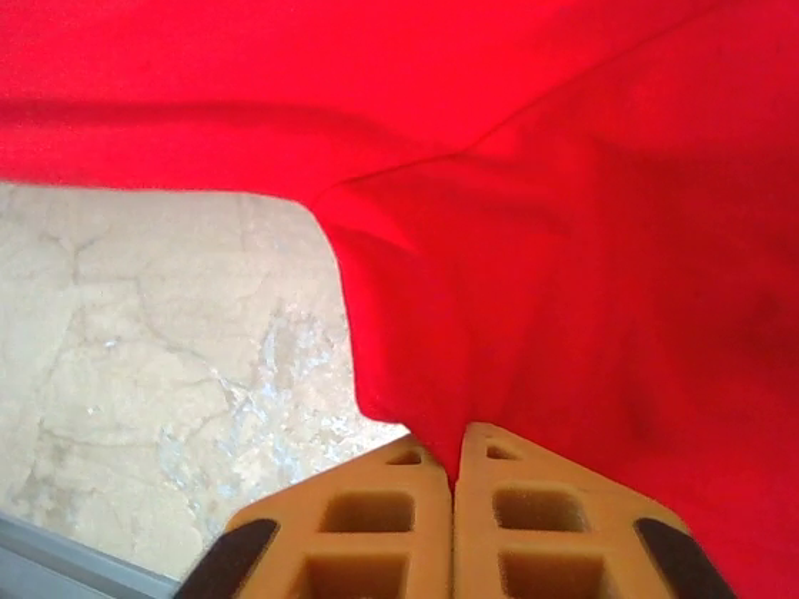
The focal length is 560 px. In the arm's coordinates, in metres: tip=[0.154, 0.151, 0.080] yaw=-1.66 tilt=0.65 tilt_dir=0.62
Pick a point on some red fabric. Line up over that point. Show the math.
Red fabric: pixel (597, 153)
Spot straight below the gripper: (564, 382)
Gap right in the image ≈ 0.009 m
Gap up in the image ≈ 0.061 m
Image right, in the arm's axes = (cos(yaw), sin(yaw)) = (cos(-1.66), sin(-1.66)) = (-0.089, -0.996)
Image up, in the arm's axes = (-sin(yaw), cos(yaw)) = (0.996, -0.089)
Move = gap right × image right + gap up × image up = 0.009 × (-0.089, -0.996) + 0.061 × (0.996, -0.089) = (0.060, -0.014) m
Target = tip + move = (0.154, 0.151) + (0.060, -0.014) = (0.214, 0.137) m
Distance to move = √(0.060² + (-0.014)²) = 0.062 m
Already lined up (within 0.02 m)? 0.062 ≥ 0.02, so no
